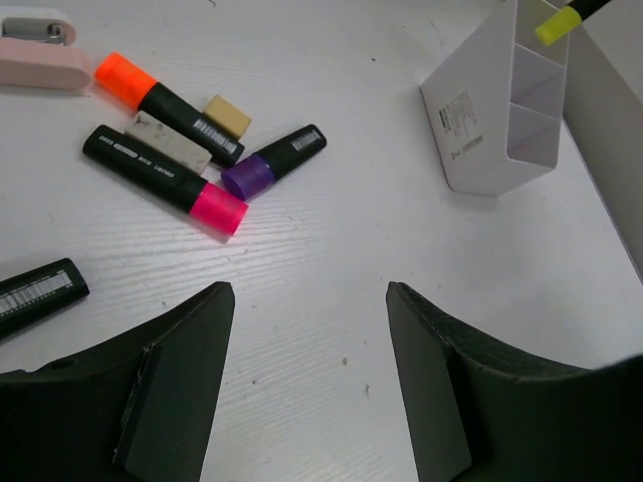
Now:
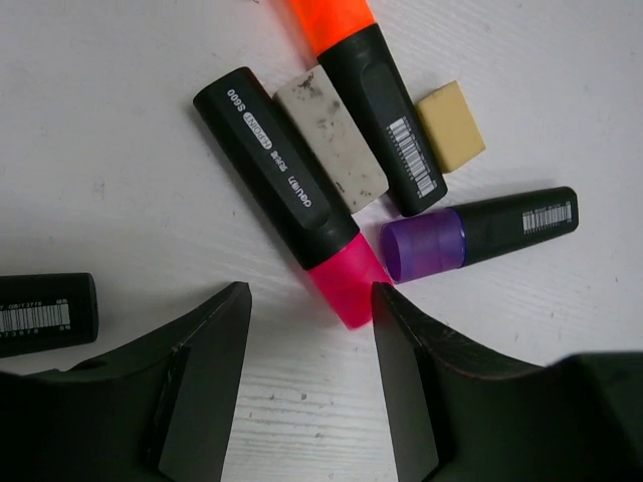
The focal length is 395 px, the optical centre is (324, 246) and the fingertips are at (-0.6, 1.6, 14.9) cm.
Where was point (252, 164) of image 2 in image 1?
[131, 168]
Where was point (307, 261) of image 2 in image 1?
[186, 207]
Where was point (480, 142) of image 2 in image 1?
[247, 117]
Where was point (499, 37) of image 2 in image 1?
[230, 70]
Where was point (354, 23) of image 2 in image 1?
[147, 85]
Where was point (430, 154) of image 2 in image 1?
[224, 131]
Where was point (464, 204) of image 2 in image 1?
[258, 150]
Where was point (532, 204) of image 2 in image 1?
[294, 136]
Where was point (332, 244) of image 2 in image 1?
[195, 191]
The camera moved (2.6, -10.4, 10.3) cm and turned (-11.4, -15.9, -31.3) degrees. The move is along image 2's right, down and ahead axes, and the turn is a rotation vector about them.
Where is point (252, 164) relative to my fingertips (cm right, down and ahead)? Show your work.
In image 1: (131, 168)
Lens distortion: small
With the camera's turn undone = (131, 168) rotated by (11.4, 15.9, 31.3) degrees = (327, 32)
Disparity in y = 32 − 164 = -132 px
Pixels from centre = 32 − 246 = -214 px
Depth = (focal length × move down − pixels from centre × move ahead) ÷ disparity = (395 × (-10.4) − (-214) × 10.3) ÷ (-132) = (-4108 − (-2204.2)) ÷ (-132) = -1903.8 ÷ (-132) = 14.4 cm
Right of the camera = (x − centre x) × depth ÷ focal length = (252 − 324) × 14.4 ÷ 395 = -2.6 cm
Down from the camera = (y − centre y) × depth ÷ focal length = (164 − 246) × 14.4 ÷ 395 = -3.0 cm
Offset = (right, down, depth) − fingertips = (-2.6, -3.0, 14.4) − (-0.6, 1.6, 14.9) = (-2.0, -4.6, -0.5) cm
Between the fingers? no
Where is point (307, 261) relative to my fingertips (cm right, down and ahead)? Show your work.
In image 1: (186, 207)
Lens distortion: small
With the camera's turn undone = (186, 207) rotated by (11.4, 15.9, 31.3) degrees = (353, 94)
Disparity in y = 94 − 261 = -167 px
Pixels from centre = 94 − 246 = -152 px
Depth = (focal length × move down − pixels from centre × move ahead) ÷ disparity = (395 × (-10.4) − (-152) × 10.3) ÷ (-167) = (-4108 − (-1565.6)) ÷ (-167) = -2542.4 ÷ (-167) = 15.2 cm
Right of the camera = (x − centre x) × depth ÷ focal length = (307 − 324) × 15.2 ÷ 395 = -0.7 cm
Down from the camera = (y − centre y) × depth ÷ focal length = (261 − 246) × 15.2 ÷ 395 = 0.6 cm
Offset = (right, down, depth) − fingertips = (-0.7, 0.6, 15.2) − (-0.6, 1.6, 14.9) = (-0.1, -1.0, 0.3) cm
Between the fingers? maybe
